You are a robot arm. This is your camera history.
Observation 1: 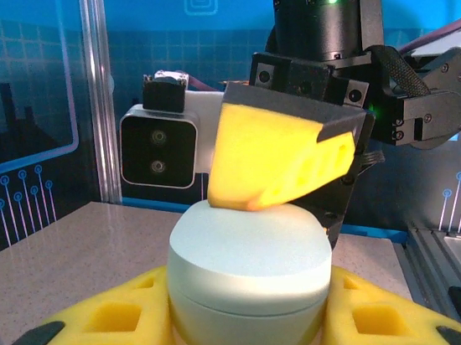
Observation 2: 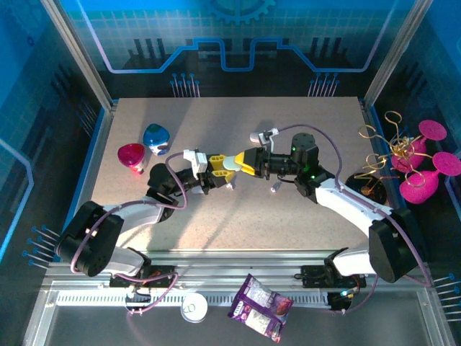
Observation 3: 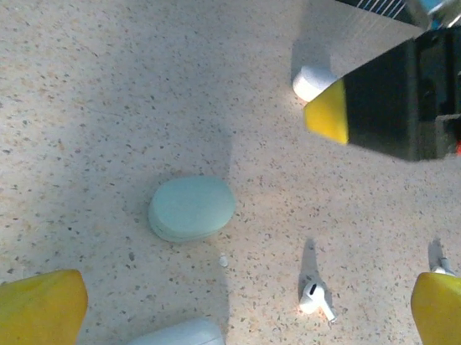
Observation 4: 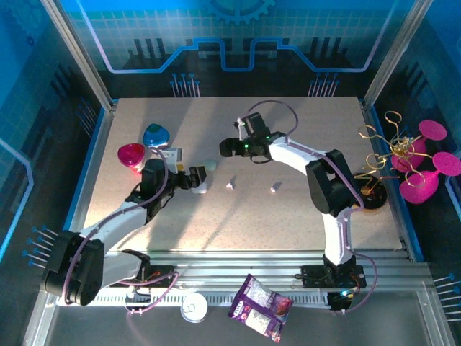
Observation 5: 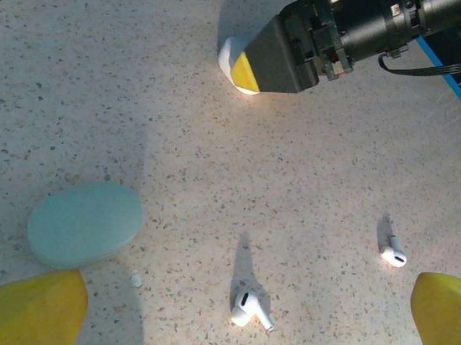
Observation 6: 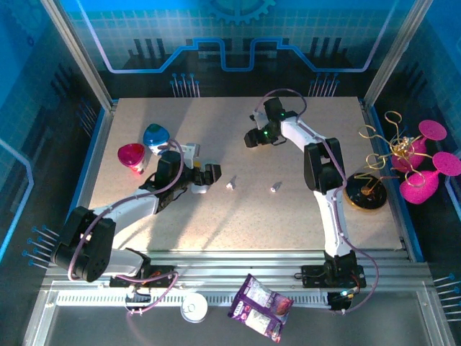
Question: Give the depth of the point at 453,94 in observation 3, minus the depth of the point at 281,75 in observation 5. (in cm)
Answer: -10.4cm

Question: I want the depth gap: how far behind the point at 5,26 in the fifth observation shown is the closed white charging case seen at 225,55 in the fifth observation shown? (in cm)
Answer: About 6.7cm

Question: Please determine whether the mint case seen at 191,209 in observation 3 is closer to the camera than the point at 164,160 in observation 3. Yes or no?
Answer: Yes

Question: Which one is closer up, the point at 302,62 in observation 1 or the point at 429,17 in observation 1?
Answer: The point at 302,62 in observation 1

